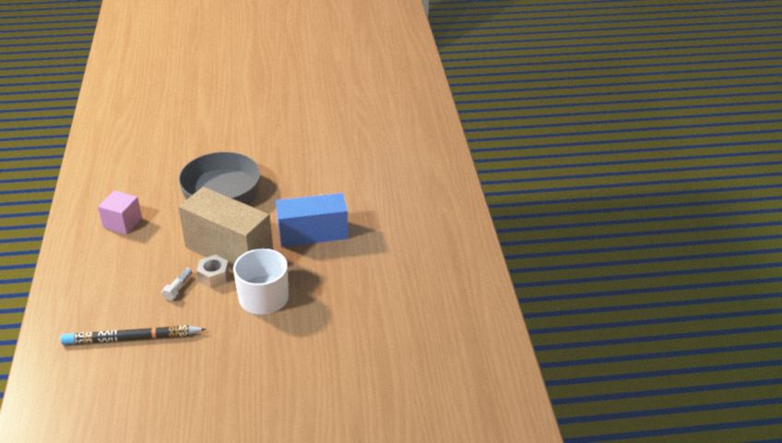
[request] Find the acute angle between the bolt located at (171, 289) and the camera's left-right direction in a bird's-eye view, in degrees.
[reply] 67
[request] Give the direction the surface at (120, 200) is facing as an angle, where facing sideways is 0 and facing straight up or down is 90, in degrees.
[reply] 90
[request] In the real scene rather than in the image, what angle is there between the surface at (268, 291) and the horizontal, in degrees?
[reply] 89
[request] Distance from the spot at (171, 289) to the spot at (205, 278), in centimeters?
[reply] 3.9
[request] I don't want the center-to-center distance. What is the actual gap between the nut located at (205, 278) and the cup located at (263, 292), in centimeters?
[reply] 2.2
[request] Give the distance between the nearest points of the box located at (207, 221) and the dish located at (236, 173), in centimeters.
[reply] 1.9
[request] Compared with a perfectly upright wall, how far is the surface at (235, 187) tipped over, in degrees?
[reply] 90
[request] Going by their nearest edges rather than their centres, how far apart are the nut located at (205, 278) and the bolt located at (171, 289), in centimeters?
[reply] 0.7
